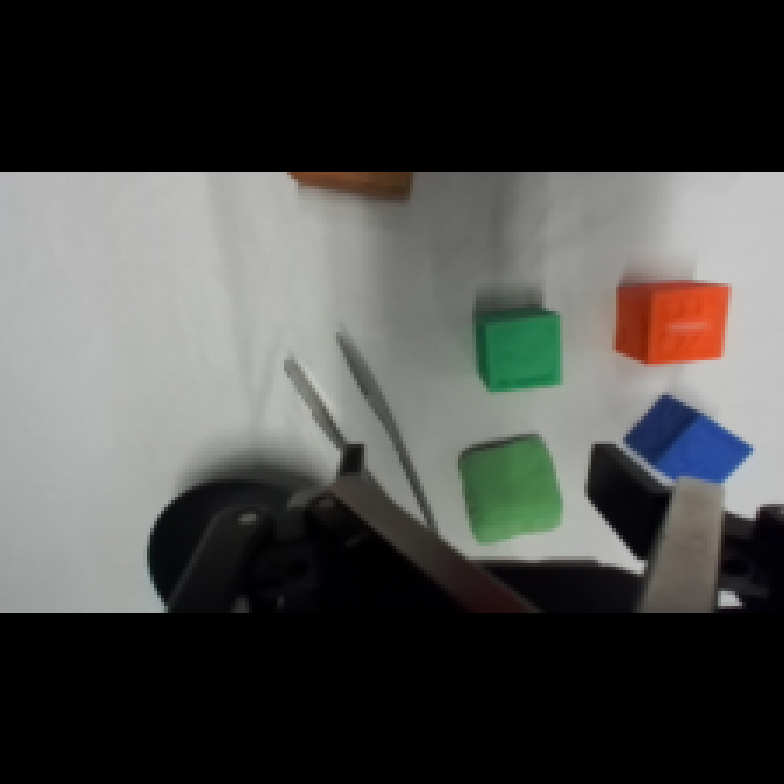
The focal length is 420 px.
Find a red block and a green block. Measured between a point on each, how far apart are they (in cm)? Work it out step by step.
Red block: at (656, 323), depth ≈ 31.6 cm
Green block: at (509, 491), depth ≈ 38.4 cm
Offset in the image plane ≈ 16.8 cm
Depth offset = 38.4 − 31.6 = 6.8 cm
Total distance = √(offset in the image plane² + depth offset²) = √(16.8² + 6.8²) = 18.1 cm
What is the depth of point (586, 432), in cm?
39.7
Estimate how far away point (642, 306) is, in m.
0.326
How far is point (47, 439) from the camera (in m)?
0.409
